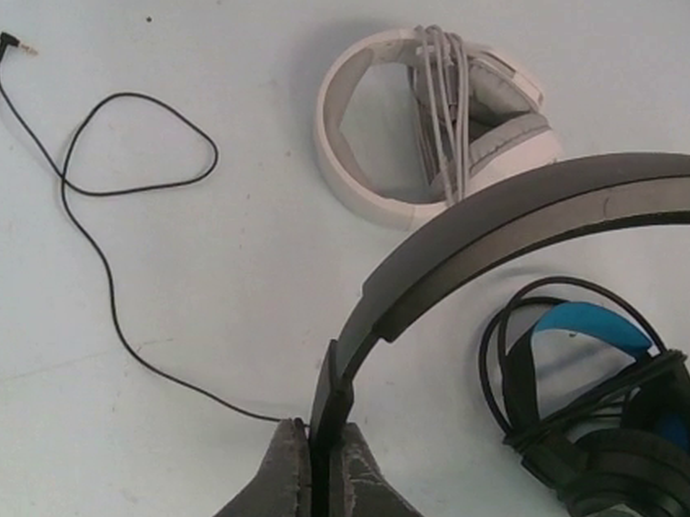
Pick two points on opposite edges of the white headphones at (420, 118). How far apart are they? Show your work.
Actual size ≈ 18.8 cm
Edges: (319, 167), (522, 70)
Apparent size = sqrt((522 - 319)^2 + (167 - 70)^2) = 225 px
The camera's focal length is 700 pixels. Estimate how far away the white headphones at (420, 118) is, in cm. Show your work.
Depth = focal length * actual size / apparent size = 700 * 18.8 / 225 = 58.5 cm
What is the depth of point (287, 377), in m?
0.530
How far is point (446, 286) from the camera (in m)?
0.113
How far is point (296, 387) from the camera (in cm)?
52.9
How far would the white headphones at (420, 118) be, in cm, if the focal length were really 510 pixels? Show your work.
Depth = focal length * actual size / apparent size = 510 * 18.8 / 225 = 42.6 cm
